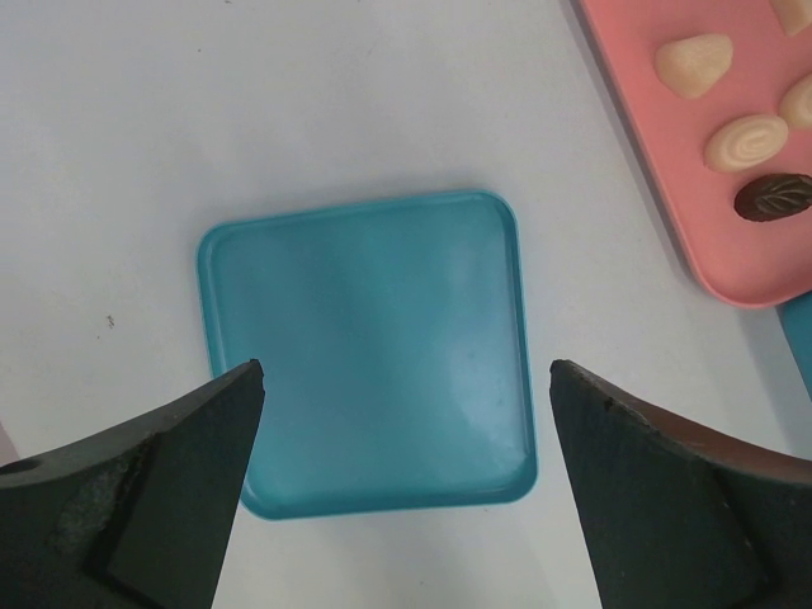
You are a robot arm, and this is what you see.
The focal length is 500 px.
**Which side should I shove the pink tray seen at column 749, row 263 from, right or left, so it slides out of the frame across the more distant side edge?**
right

**If the pink tray seen at column 749, row 263 were knocked straight sideways toward the closer of the photo's left and right edges, which edge would it head for, left or right?**
right

